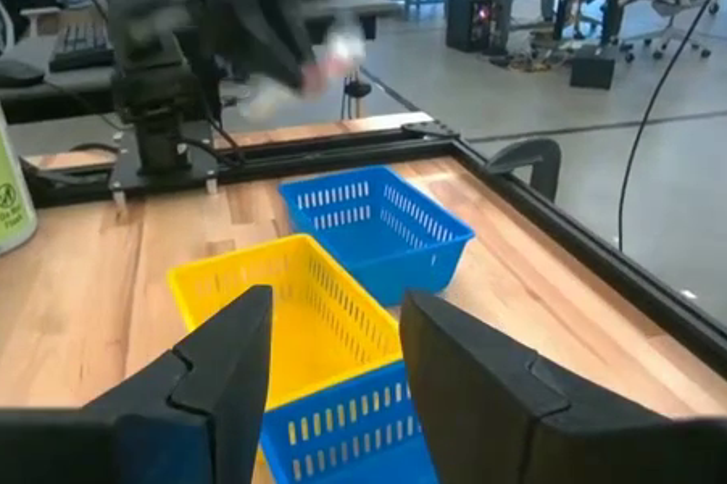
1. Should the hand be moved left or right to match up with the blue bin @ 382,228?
right
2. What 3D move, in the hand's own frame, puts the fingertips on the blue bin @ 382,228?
7.3 cm to the right / 13.6 cm down / 38.0 cm forward
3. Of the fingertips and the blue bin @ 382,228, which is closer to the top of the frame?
the blue bin @ 382,228
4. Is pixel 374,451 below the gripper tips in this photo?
yes
